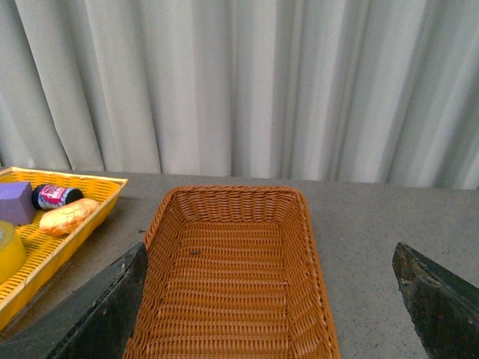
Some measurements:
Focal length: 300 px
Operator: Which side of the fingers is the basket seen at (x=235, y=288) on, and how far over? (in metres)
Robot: left 0.015 meters
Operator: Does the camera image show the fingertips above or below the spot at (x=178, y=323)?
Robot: above
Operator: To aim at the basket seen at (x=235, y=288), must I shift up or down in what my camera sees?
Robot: down
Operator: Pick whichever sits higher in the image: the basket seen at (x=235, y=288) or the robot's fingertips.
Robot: the robot's fingertips
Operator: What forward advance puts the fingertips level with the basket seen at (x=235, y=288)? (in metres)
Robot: about 0.207 meters
